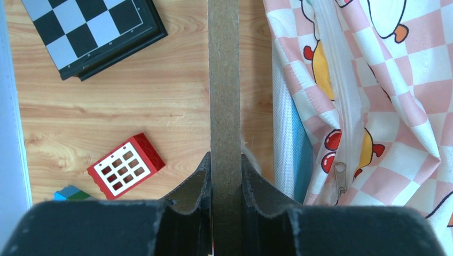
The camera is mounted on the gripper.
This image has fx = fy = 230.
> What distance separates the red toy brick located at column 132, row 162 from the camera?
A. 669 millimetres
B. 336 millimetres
B
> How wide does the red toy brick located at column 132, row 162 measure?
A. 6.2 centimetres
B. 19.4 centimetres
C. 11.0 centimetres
A
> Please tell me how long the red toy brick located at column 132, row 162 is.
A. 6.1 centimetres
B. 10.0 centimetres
B
